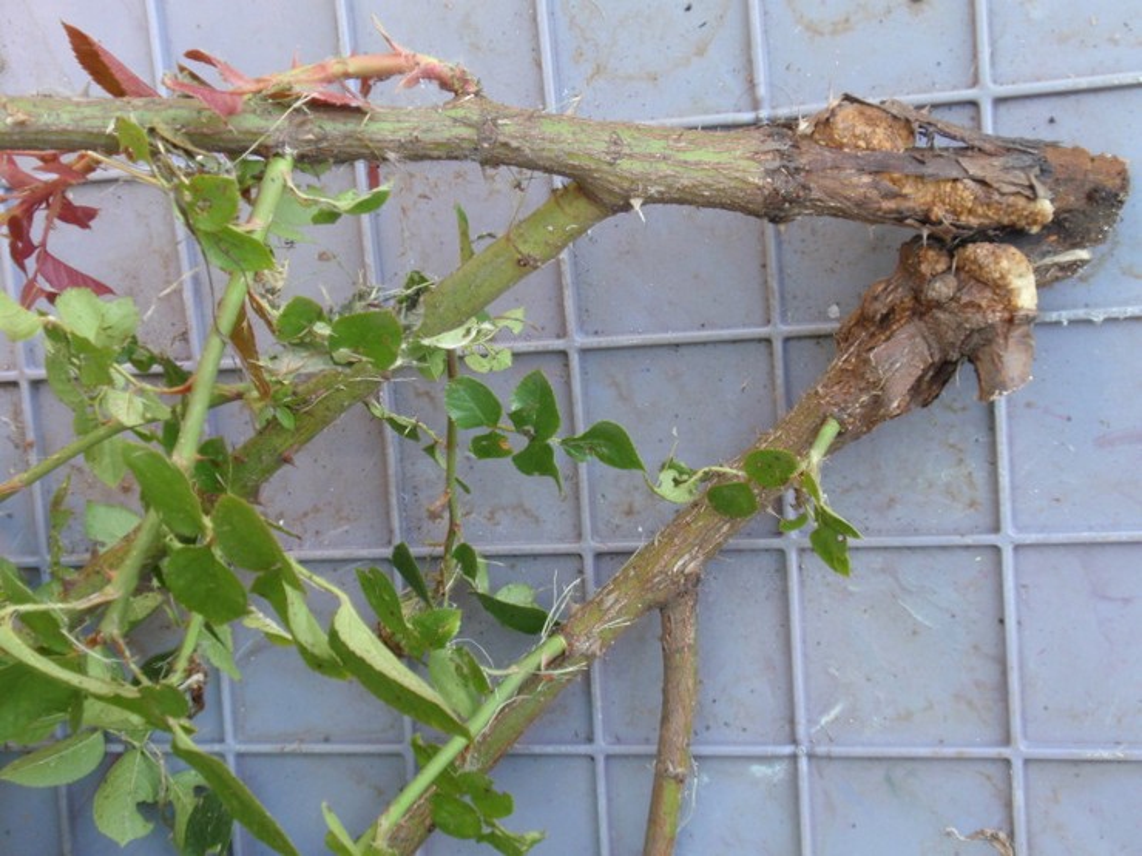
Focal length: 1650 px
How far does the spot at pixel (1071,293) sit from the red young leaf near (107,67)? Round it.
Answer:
0.26m
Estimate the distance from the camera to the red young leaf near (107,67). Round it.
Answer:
0.40m
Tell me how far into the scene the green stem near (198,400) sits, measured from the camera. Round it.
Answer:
0.38m
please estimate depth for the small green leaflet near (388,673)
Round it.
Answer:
0.32m
